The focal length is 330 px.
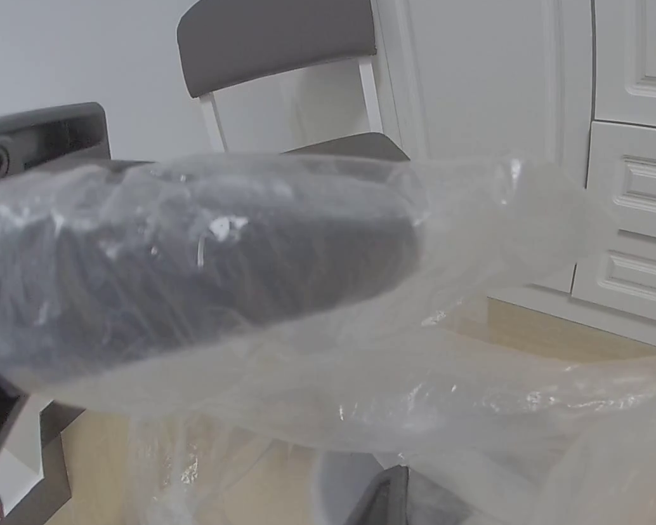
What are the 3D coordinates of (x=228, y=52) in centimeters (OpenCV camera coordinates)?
(-20.9, -40.7, 59.8)

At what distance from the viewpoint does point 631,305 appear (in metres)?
0.460

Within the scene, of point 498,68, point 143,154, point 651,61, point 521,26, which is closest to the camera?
point 651,61

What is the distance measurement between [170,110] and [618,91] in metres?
1.044

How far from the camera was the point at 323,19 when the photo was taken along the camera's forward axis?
564 mm

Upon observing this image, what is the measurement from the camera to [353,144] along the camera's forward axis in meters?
0.559

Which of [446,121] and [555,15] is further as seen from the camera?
[446,121]

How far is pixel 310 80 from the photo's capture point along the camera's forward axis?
31.68 inches

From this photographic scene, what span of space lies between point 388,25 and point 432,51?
0.361ft

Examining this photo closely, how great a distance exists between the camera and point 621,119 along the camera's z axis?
358 millimetres

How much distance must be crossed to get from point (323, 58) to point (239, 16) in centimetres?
18.6

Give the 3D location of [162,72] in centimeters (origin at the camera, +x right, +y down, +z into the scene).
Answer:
(-48.4, -53.1, 85.0)

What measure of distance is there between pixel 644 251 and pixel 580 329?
24.1 centimetres

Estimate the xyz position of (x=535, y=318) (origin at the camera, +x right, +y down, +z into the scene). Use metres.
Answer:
(0.473, 0.122, 0.647)

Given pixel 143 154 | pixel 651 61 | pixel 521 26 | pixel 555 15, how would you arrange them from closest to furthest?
pixel 651 61, pixel 555 15, pixel 521 26, pixel 143 154

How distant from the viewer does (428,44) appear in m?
0.546

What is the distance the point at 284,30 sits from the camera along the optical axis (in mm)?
577

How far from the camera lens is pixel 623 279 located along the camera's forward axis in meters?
0.460

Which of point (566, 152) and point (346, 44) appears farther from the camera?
point (346, 44)

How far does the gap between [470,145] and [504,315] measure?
1.298ft

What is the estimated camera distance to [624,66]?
0.320 metres

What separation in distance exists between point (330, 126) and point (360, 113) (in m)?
0.121

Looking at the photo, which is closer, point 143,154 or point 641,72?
point 641,72
